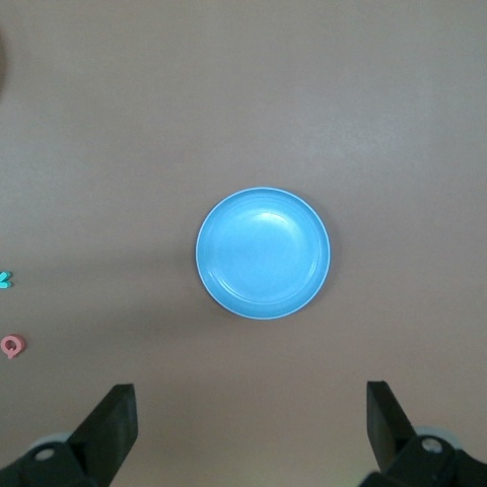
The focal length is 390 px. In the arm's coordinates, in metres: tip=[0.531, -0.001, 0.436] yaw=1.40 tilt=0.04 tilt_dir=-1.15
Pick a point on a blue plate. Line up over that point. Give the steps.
Blue plate: pixel (263, 242)
Going straight down, the gripper lands at: (277, 245)
Offset right in the image ≈ -0.022 m
Offset up in the image ≈ 0.003 m
Image right, in the arm's axes = (cos(yaw), sin(yaw)) = (cos(1.40), sin(1.40)) = (0.170, 0.985)
Image up, in the arm's axes = (-sin(yaw), cos(yaw)) = (-0.985, 0.170)
Move = offset right × image right + offset up × image up = -0.022 × (0.170, 0.985) + 0.003 × (-0.985, 0.170) = (-0.007, -0.021) m
New position = tip + move = (0.531, -0.001) + (-0.007, -0.021) = (0.524, -0.022) m
Length of the move = √((-0.007)² + (-0.021)²) = 0.022 m
Lined up before moving (within 0.02 m)? 0.022 ≥ 0.02, so no
